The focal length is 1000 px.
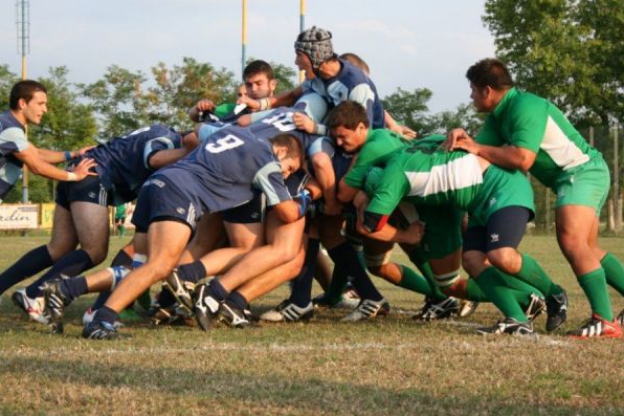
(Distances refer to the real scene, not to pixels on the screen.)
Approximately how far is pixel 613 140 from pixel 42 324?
26.9 metres

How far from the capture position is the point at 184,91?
4979 centimetres

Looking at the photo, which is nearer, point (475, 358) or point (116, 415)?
point (116, 415)

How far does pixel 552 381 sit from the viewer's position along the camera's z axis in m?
4.91

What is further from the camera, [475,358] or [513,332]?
[513,332]

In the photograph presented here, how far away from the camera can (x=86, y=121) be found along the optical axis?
4533 centimetres

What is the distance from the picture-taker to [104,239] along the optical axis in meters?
8.03

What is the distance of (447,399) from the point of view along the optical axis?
4.50 metres

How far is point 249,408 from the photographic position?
427 cm

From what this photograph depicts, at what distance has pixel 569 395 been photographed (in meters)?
4.58

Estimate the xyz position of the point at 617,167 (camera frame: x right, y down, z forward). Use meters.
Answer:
(9.55, -1.28, 31.12)

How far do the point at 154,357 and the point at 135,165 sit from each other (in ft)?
9.48

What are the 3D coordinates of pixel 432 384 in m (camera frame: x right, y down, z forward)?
(0.59, 0.86, 4.85)

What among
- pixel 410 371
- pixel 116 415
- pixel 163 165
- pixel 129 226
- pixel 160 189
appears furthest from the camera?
pixel 129 226

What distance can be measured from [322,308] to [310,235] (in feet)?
4.03

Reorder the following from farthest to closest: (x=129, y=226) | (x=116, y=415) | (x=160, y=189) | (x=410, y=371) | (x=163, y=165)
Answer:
(x=129, y=226) > (x=163, y=165) > (x=160, y=189) > (x=410, y=371) > (x=116, y=415)

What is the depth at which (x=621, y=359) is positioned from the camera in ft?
18.4

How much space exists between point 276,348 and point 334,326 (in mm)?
1530

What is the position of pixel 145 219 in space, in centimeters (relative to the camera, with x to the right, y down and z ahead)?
(-116, 8, 694)

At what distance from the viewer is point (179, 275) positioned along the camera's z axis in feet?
22.8

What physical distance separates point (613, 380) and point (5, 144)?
204 inches

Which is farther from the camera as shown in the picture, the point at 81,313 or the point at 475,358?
the point at 81,313

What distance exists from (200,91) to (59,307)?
4339cm
